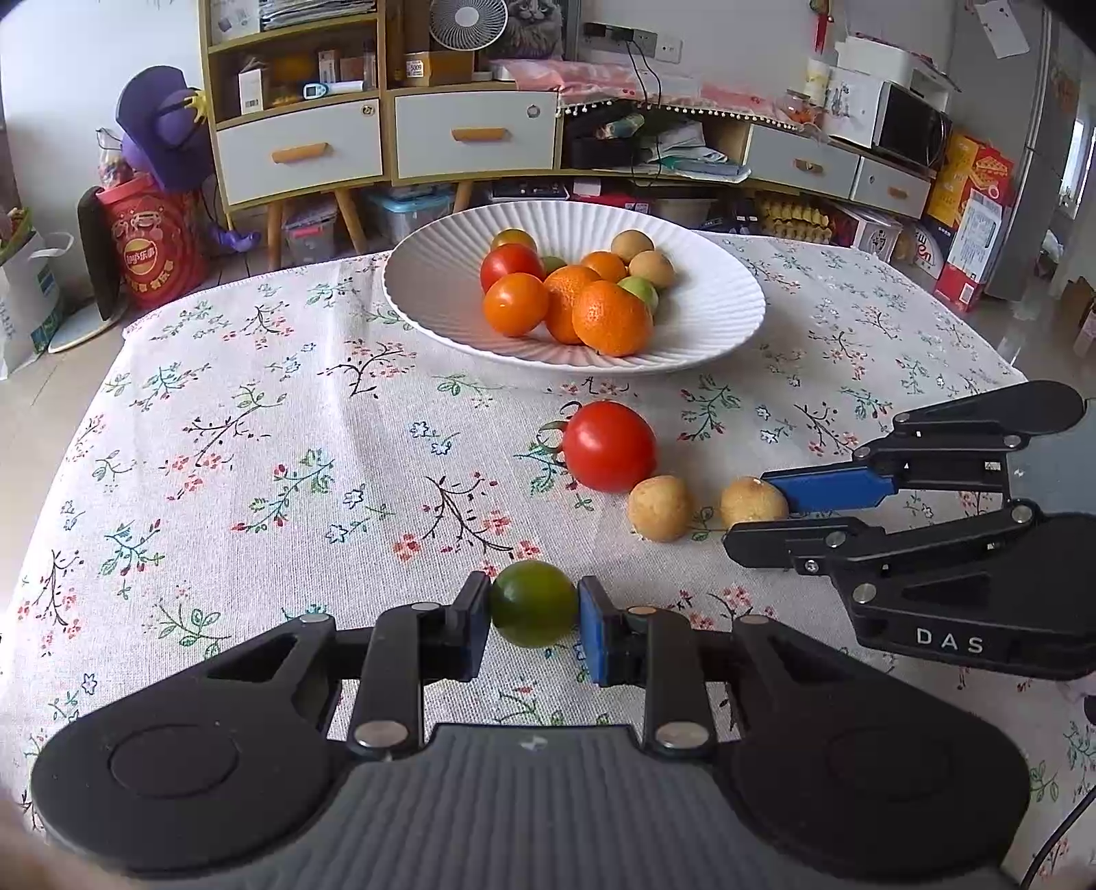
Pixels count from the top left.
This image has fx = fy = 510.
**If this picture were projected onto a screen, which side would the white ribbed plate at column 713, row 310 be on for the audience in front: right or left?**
Right

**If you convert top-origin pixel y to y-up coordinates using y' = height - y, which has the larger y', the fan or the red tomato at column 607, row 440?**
The fan

